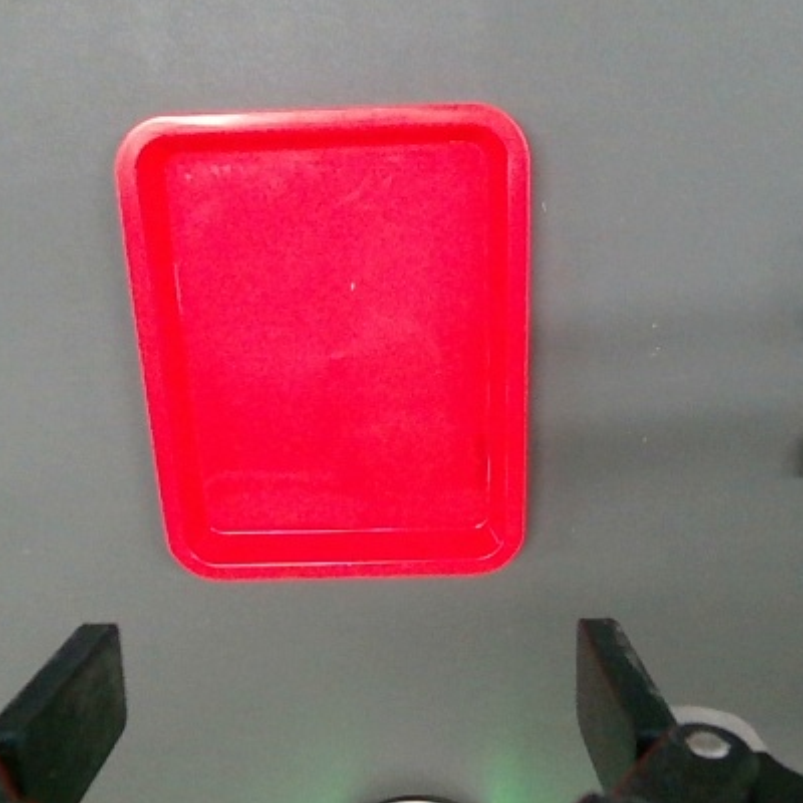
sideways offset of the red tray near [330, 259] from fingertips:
4.0cm to the left.
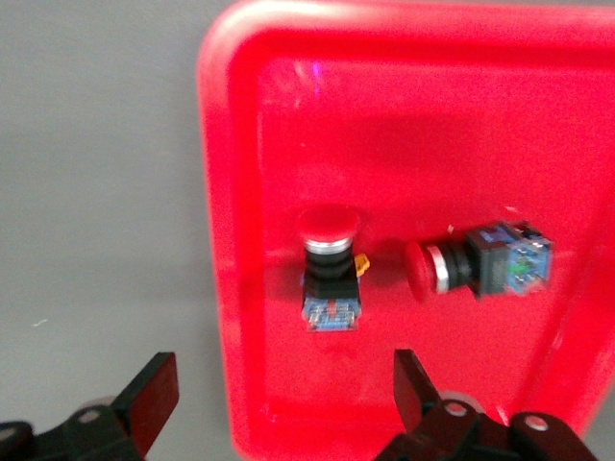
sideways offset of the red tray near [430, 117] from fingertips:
7.7cm to the right.
